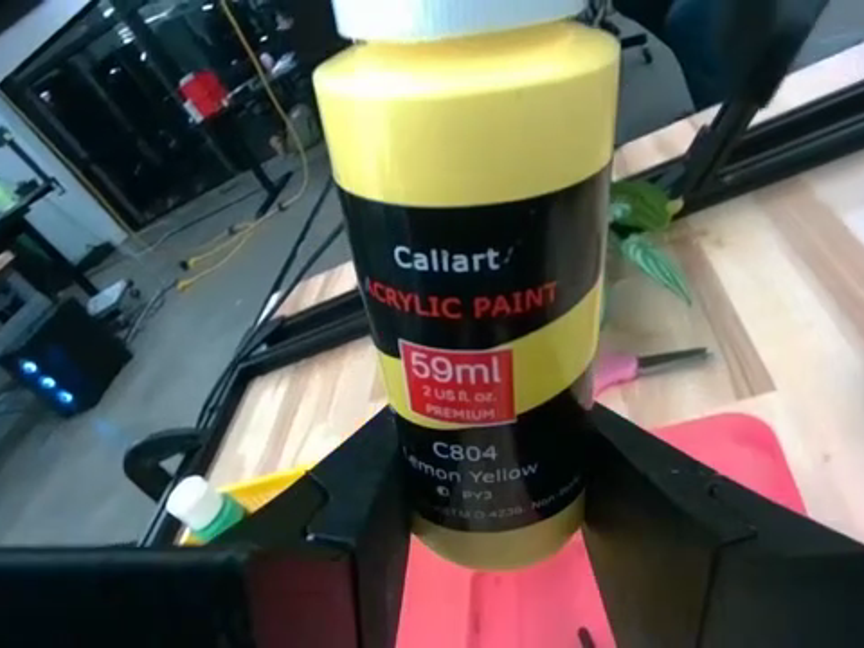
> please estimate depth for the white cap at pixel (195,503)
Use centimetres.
36.2 centimetres.
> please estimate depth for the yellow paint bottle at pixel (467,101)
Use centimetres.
5.3 centimetres.
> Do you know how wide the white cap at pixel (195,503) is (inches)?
1.3 inches.
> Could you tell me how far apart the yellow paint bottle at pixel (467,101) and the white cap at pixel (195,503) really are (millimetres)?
370 millimetres.
